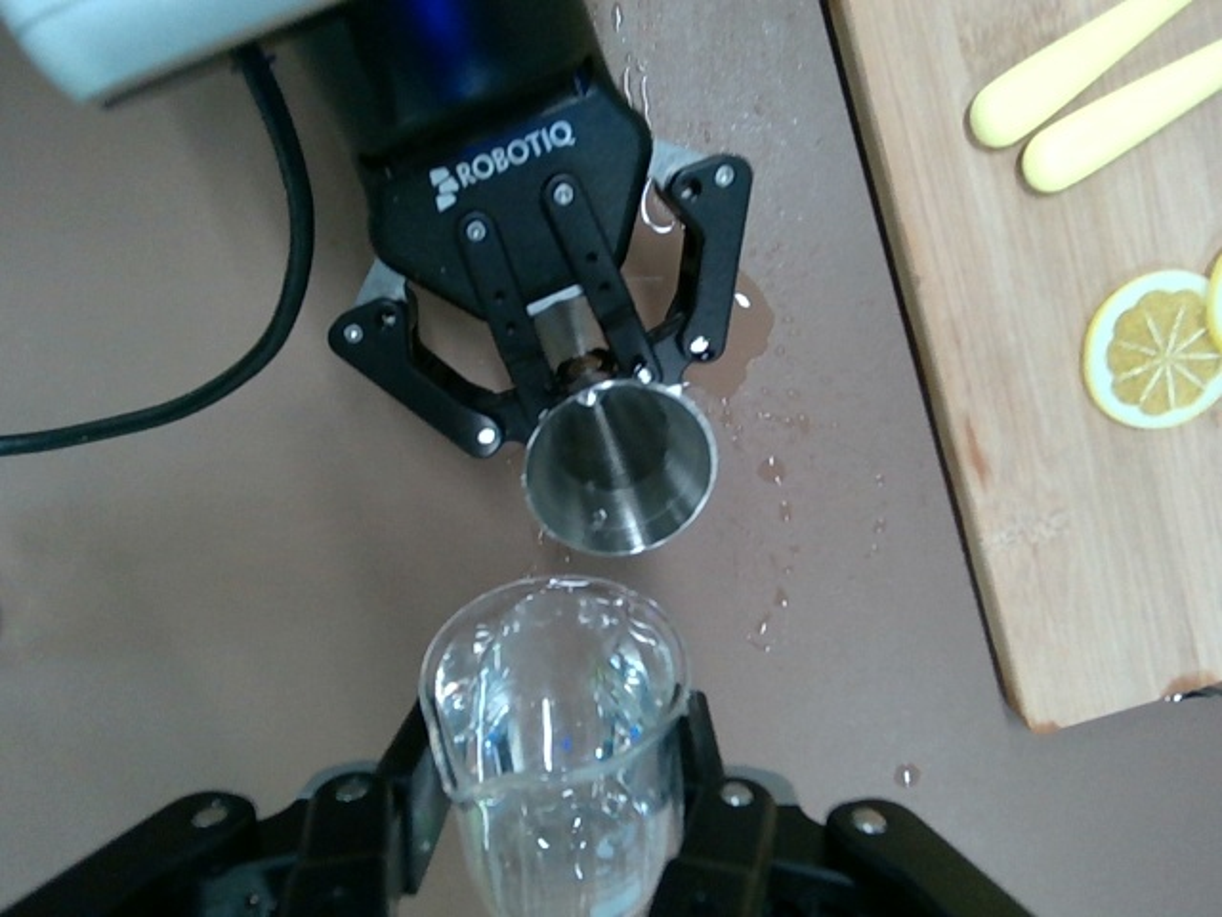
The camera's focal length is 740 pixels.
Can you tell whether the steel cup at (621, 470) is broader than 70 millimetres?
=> nope
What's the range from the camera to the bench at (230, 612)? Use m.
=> 0.326 metres
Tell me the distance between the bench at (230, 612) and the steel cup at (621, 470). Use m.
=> 0.233 metres
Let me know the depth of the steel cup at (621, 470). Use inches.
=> 7.3 inches
